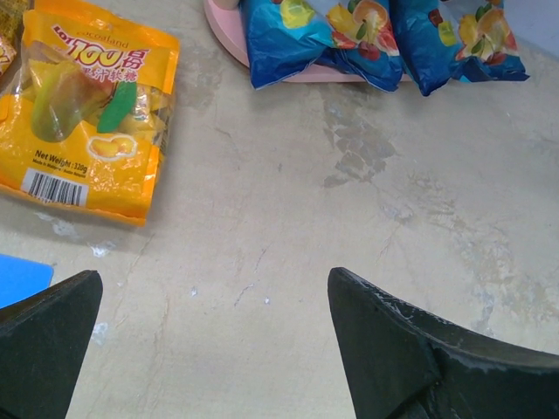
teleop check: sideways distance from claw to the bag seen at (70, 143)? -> left 110 mm
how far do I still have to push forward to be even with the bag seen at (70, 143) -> about 136 mm
